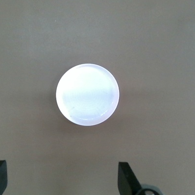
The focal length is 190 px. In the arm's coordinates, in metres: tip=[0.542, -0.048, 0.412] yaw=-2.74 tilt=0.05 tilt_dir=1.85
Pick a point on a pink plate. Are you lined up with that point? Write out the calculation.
Pink plate: at (87, 95)
Where the gripper would land: (72, 95)
Gap right in the image ≈ 0.046 m
Gap up in the image ≈ -0.001 m
Image right, in the arm's axes = (cos(yaw), sin(yaw)) = (cos(-2.74), sin(-2.74)) = (-0.920, -0.391)
Image up, in the arm's axes = (-sin(yaw), cos(yaw)) = (0.391, -0.920)
Move = gap right × image right + gap up × image up = 0.046 × (-0.920, -0.391) + (-0.001) × (0.391, -0.920) = (-0.043, -0.017) m
New position = tip + move = (0.542, -0.048) + (-0.043, -0.017) = (0.499, -0.065) m
Length of the move = √((-0.043)² + (-0.017)²) = 0.046 m
Lined up (within 0.02 m)? 0.046 ≥ 0.02, so no
